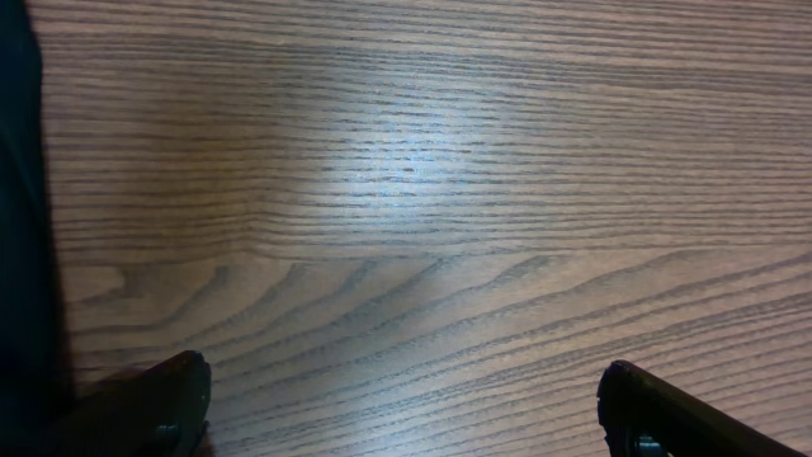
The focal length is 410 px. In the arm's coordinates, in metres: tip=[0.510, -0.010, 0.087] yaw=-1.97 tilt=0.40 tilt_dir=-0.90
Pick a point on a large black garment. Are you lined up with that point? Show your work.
Large black garment: pixel (29, 325)
Where the gripper would land: (363, 283)
Offset right in the image ≈ -0.122 m
Offset up in the image ≈ -0.008 m
Image right, in the arm's axes = (cos(yaw), sin(yaw)) = (cos(-1.97), sin(-1.97)) = (-0.389, -0.921)
Image up, in the arm's axes = (-sin(yaw), cos(yaw)) = (0.921, -0.389)
Move = offset right · image right + offset up · image up = -0.122 · (-0.389, -0.921) + (-0.008) · (0.921, -0.389) = (0.040, 0.115) m
Target = tip + move = (0.510, -0.010) + (0.040, 0.115) = (0.550, 0.105) m
Length of the move = √(0.040² + 0.115²) = 0.122 m
Lined up (within 0.02 m)? 0.122 ≥ 0.02, so no
